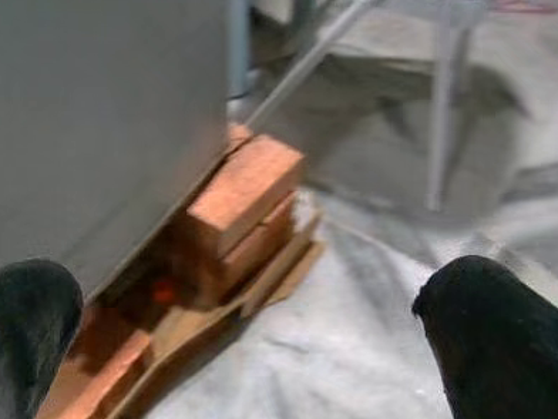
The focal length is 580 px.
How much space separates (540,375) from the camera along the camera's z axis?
0.073m

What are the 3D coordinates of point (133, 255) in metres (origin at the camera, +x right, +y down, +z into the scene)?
(-0.190, 0.060, 0.726)

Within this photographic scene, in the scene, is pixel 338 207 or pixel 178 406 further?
pixel 338 207

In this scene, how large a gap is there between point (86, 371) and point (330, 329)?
1.266ft

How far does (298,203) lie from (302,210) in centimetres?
1.8

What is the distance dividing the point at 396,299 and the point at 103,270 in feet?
1.653

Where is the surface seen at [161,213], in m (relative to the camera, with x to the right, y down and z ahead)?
(-0.159, 0.005, 0.759)

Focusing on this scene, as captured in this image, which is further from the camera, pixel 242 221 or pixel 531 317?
pixel 242 221

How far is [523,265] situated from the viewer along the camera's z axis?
1033 millimetres

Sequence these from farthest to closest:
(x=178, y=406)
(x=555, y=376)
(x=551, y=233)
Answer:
(x=551, y=233), (x=178, y=406), (x=555, y=376)

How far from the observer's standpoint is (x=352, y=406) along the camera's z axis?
2.769 ft

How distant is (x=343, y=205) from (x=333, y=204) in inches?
0.74

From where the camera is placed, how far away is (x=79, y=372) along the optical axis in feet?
2.501

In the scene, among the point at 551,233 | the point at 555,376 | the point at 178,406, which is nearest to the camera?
the point at 555,376

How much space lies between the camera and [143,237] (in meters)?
0.737

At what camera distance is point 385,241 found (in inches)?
41.28

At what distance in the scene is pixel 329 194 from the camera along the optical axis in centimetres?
111.9

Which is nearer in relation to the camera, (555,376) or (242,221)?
(555,376)

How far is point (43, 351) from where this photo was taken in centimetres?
8.3

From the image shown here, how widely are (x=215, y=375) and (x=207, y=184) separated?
0.289 metres

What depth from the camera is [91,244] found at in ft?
2.085

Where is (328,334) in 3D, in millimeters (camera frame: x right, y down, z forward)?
(76, 199, 917)

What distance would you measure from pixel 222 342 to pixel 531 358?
0.845 meters
